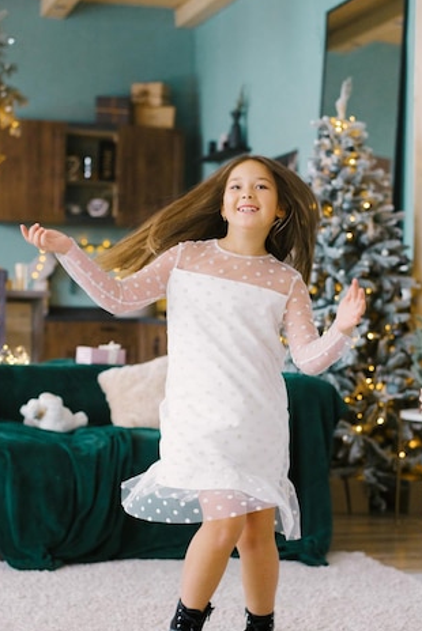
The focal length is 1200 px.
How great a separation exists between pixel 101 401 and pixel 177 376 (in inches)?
87.2

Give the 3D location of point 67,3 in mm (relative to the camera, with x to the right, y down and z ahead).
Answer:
(-1053, -2292, 8802)

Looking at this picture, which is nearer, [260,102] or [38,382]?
[38,382]

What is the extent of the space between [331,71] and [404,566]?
348cm

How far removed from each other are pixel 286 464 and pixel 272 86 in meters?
5.63

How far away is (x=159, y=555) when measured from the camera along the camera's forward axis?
4.14 metres

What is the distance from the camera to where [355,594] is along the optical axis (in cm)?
359

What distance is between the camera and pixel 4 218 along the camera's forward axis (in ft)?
29.1

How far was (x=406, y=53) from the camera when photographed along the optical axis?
5955 millimetres

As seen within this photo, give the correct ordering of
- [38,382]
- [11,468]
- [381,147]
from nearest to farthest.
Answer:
[11,468]
[38,382]
[381,147]

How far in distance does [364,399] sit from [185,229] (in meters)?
2.71

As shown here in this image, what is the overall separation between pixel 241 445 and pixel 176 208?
0.63m

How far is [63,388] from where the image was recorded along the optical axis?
4785mm

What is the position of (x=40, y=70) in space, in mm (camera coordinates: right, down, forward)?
(-1312, -1888, 9215)

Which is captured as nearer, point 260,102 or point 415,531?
point 415,531

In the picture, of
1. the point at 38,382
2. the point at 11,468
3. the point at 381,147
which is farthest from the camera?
the point at 381,147

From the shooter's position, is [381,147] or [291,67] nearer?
[381,147]

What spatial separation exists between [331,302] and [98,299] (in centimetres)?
298

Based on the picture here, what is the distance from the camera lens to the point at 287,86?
7.68 m

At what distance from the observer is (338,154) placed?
5497 millimetres

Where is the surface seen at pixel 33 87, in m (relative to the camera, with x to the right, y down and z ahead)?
(-1.36, -1.75, 9.18)

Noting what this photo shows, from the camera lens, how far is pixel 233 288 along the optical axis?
2623mm

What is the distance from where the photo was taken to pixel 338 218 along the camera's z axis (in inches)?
212
